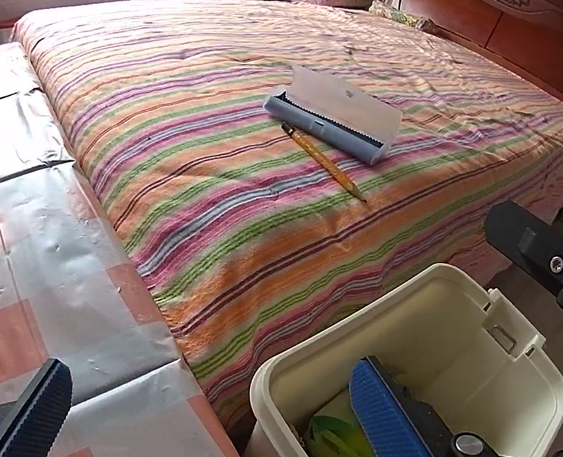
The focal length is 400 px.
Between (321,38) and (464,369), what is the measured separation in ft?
3.025

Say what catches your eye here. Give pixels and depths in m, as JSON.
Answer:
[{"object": "striped bed", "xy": [272, 148], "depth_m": 0.409}, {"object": "cream plastic bin", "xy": [433, 353], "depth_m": 0.339}]

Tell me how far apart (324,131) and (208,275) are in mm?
228

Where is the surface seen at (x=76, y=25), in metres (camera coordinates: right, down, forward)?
(-0.498, -0.543, 0.825)

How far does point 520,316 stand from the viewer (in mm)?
287

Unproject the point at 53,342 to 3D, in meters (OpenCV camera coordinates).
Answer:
(-0.131, 0.065, 0.195)

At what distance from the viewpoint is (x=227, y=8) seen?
1.161m

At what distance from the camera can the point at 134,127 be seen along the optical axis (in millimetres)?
413

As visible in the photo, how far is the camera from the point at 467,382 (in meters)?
0.314

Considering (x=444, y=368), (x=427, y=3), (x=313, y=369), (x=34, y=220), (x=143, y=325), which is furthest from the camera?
(x=427, y=3)

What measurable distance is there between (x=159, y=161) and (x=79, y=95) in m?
0.250

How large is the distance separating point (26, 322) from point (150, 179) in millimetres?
185

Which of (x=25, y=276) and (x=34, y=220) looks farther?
(x=34, y=220)

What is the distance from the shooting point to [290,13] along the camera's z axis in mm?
1313

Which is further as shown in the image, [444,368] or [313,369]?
[444,368]

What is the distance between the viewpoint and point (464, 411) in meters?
0.316

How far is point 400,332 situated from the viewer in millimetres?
309

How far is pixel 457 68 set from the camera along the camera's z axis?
1191 millimetres
